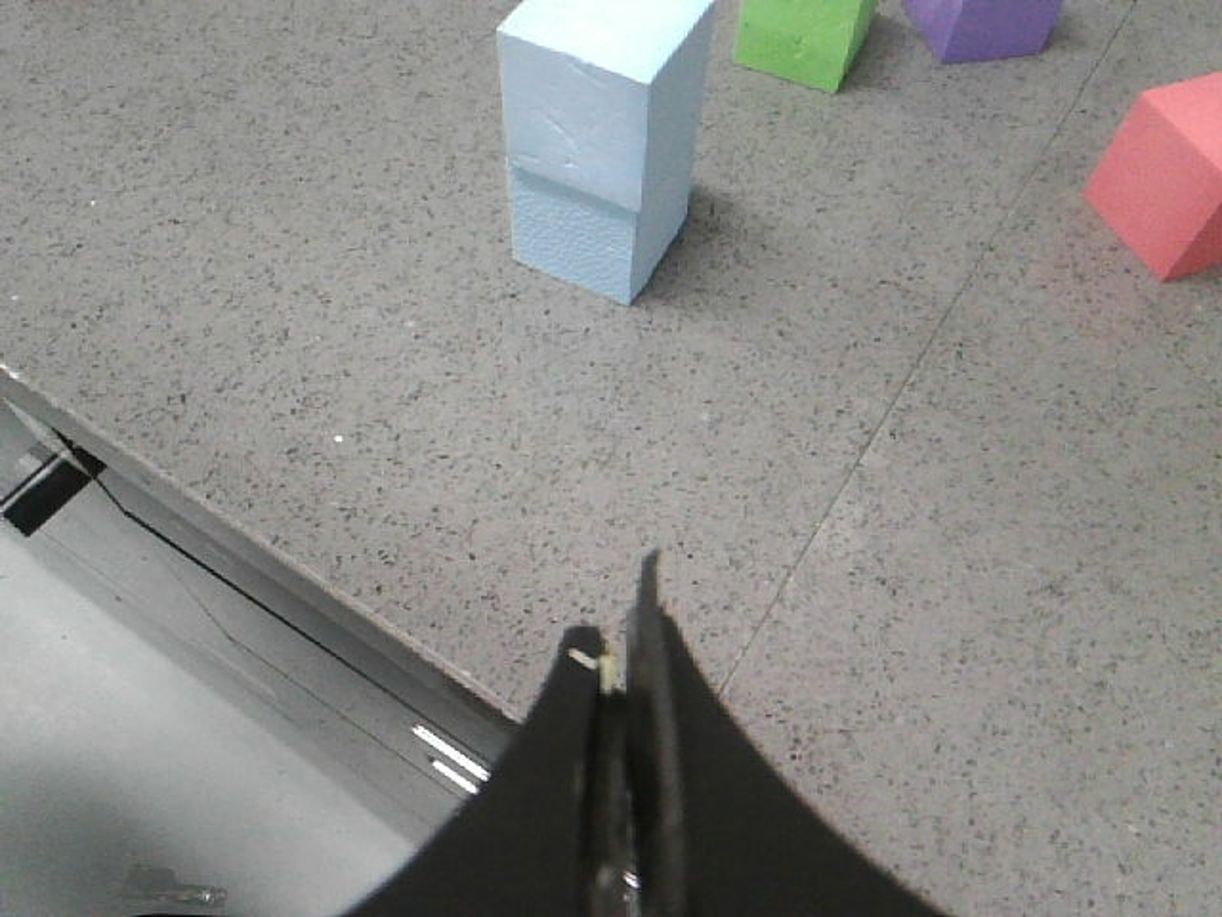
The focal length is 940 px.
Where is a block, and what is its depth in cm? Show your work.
Location: (1156, 182)
Edges: (1153, 88), (1153, 272)
Apparent span = 272 - 88 = 184 px
Physical span ≈ 8.0 cm
Depth = focal length * physical span / apparent span = 940 * 8.0 / 184 = 40.9 cm
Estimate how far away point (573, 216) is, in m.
0.386
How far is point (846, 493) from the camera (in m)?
0.368
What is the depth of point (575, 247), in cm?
40.1
